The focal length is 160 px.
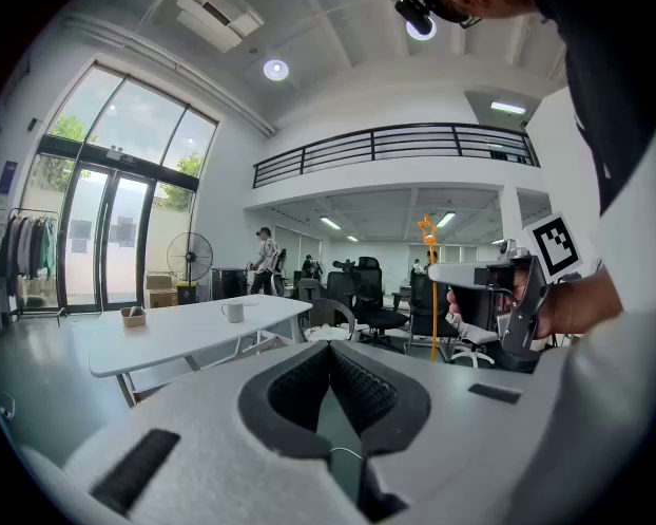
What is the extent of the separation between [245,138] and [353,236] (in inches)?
201.93

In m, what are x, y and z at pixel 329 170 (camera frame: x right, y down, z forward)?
(0.032, -1.789, 2.847)

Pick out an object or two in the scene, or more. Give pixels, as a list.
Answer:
- stick (433, 321)

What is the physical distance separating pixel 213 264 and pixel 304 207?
2.90 meters

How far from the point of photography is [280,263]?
117.08 inches

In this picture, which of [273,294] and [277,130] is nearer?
[273,294]

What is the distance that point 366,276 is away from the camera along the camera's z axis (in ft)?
7.09

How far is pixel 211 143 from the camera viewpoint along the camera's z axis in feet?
9.33

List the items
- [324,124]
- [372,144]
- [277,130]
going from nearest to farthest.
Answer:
[372,144], [324,124], [277,130]

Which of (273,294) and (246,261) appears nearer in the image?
(273,294)

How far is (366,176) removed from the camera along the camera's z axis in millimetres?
2550

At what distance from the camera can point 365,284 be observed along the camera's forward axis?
212.7cm

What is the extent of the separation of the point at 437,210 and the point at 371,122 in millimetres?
2669

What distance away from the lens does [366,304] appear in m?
1.79

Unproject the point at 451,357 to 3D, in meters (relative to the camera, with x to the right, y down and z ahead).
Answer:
(1.410, 1.081, 1.381)

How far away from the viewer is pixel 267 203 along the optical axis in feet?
11.66

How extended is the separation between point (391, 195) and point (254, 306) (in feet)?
11.72

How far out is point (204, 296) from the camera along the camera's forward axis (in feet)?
9.39
